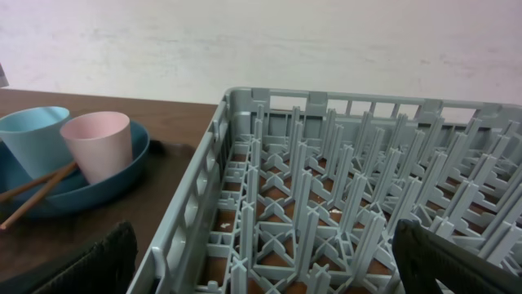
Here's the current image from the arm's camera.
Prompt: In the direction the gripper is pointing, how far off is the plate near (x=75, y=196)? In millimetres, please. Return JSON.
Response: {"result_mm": 162}

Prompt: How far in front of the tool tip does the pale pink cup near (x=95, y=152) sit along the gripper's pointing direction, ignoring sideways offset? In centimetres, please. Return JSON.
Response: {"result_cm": 20.5}

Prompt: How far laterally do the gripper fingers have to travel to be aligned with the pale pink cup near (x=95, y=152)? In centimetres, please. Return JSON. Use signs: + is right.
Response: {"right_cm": -19.3}

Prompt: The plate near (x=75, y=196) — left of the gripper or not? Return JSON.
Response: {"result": true}

